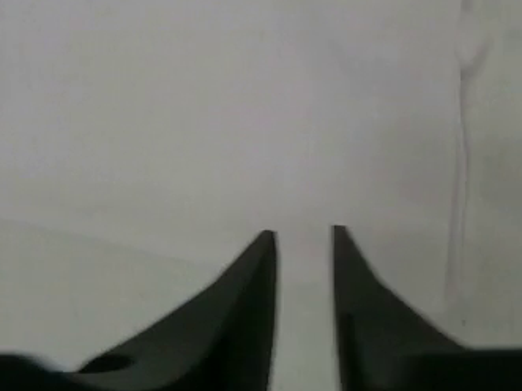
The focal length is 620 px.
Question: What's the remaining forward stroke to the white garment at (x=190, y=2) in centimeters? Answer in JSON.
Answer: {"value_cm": 15.5}

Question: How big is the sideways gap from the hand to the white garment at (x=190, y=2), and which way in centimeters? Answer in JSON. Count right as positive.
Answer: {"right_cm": -5.5}

